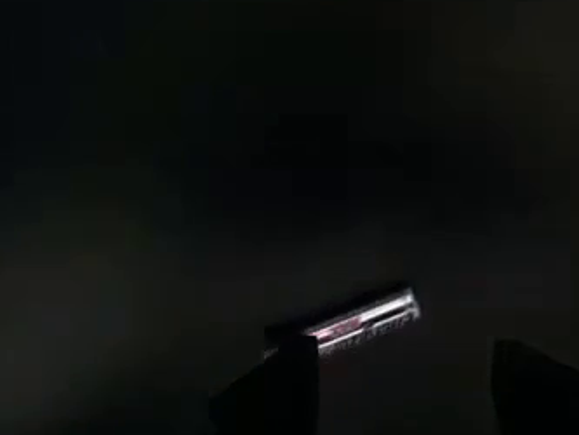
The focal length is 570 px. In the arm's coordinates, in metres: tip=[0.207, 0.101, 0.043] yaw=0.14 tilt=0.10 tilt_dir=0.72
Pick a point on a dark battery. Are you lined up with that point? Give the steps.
Dark battery: at (357, 322)
Spot straight below the gripper: (372, 278)
Error right in the picture ~ -0.005 m
Error up in the picture ~ -0.013 m
Picture right, in the arm's axes = (cos(yaw), sin(yaw)) = (cos(0.14), sin(0.14)) = (0.990, 0.140)
Picture up, in the arm's axes = (-sin(yaw), cos(yaw)) = (-0.140, 0.990)
Move = error right * picture right + error up * picture up = -0.005 * (0.990, 0.140) + (-0.013) * (-0.140, 0.990) = (-0.003, -0.014) m
New position = tip + move = (0.207, 0.101) + (-0.003, -0.014) = (0.204, 0.087) m
Distance to move = sqrt((-0.003)**2 + (-0.014)**2) = 0.014 m
Lined up (within 0.02 m)? 0.014 < 0.02, so yes
